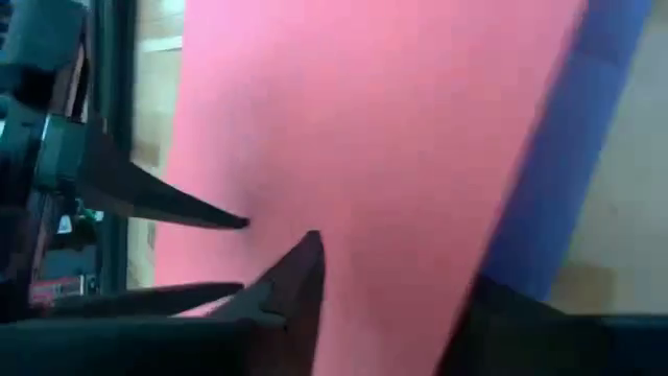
In this image, the depth of the point at (x=270, y=302) is roughly 6.1 cm.
The picture puts the point at (x=635, y=183) at a depth of 7.3 cm.
Between the point at (x=316, y=291) and the point at (x=162, y=175), the more distant from the lens is the point at (x=162, y=175).
When the point at (x=24, y=239) and the point at (x=566, y=234) are compared by camera distance, the farther is the point at (x=24, y=239).
Seen from the camera, the point at (x=617, y=225) lies at a depth of 7.6 cm.
distance from the point at (x=617, y=225) to the point at (x=566, y=234) is roughly 1.0 cm
